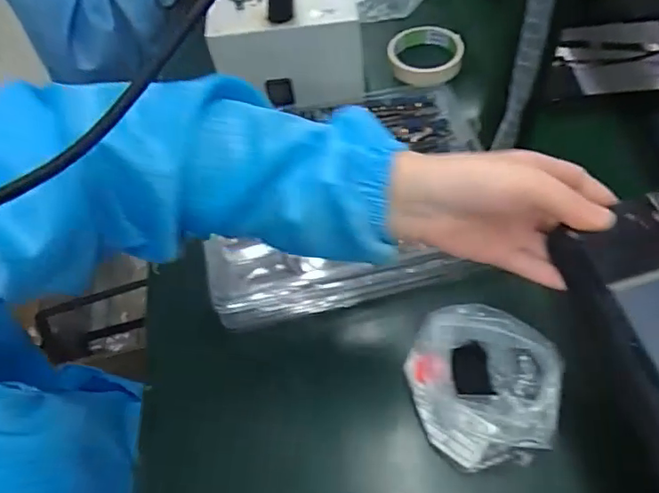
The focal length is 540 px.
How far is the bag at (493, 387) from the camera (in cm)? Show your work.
Endpoints: (476, 303), (476, 473)
Real size ≈ 12.7 cm
Size in pixels = 473 - 303 = 170 px
Distance = focal length * real size / size in pixels = 540 * 12.7 / 170 = 40.3 cm
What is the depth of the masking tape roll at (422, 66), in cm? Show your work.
Endpoints: (386, 54), (464, 54)
Real size ≈ 9.6 cm
Size in pixels = 464 - 386 = 78 px
Distance = focal length * real size / size in pixels = 540 * 9.6 / 78 = 66.5 cm
